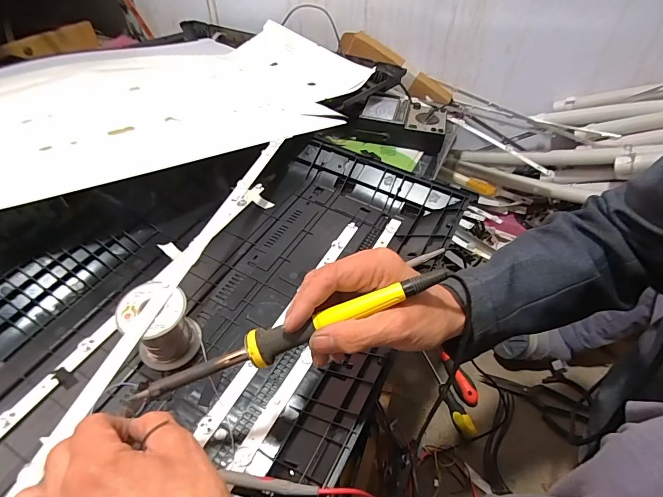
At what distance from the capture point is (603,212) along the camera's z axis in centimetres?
35.5

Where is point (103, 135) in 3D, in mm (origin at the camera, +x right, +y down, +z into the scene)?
(-310, -154, 524)

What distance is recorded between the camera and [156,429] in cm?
24.4

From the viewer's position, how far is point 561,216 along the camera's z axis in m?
0.37

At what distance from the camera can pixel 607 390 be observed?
45.5cm

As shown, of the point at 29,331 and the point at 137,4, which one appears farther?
the point at 137,4

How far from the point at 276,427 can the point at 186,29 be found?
3.571ft

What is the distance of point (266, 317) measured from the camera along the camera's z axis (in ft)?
1.43

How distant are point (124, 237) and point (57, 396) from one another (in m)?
0.20

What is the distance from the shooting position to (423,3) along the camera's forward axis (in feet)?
2.76

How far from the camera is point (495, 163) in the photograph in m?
0.94

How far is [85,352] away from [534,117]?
92.1cm

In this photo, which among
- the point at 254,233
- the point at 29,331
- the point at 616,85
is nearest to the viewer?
the point at 29,331

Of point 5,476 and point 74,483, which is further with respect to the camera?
point 5,476

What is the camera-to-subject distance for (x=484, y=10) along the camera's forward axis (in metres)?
0.82

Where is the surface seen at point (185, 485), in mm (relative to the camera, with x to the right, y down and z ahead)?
(-79, 128, 208)

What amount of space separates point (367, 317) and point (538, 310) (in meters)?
0.16

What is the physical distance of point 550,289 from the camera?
1.074 feet

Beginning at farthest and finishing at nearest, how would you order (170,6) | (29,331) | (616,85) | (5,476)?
(170,6) → (616,85) → (29,331) → (5,476)

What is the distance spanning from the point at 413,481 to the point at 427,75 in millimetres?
834

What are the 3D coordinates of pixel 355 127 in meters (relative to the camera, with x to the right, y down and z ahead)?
(0.046, -0.226, 0.716)

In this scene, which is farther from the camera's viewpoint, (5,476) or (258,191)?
(258,191)

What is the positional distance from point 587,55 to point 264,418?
0.91m
